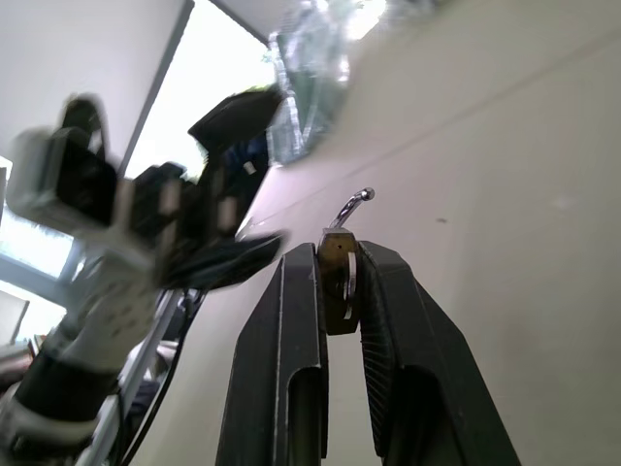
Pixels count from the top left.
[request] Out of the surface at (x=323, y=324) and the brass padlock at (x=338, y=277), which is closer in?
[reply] the surface at (x=323, y=324)
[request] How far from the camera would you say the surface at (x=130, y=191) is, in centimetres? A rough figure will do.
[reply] ~20 centimetres
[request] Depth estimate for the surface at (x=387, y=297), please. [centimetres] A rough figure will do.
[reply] ~7 centimetres
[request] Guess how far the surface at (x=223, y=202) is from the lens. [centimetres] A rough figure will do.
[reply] ~23 centimetres
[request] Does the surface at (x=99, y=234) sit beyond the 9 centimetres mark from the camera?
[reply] yes
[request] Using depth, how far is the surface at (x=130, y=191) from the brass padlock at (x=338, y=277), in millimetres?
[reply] ~153 millimetres
